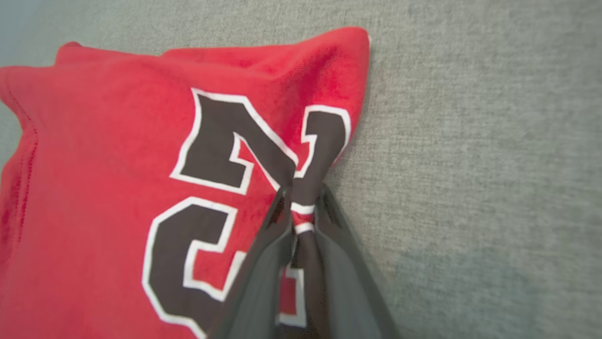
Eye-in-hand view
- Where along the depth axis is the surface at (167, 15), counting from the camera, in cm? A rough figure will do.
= 17
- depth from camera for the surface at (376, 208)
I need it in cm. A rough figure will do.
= 9
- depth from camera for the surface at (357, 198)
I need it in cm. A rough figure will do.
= 9
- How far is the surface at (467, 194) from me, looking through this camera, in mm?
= 82
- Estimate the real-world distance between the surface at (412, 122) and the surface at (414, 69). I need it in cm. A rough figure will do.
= 2
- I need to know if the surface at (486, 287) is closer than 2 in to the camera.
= no
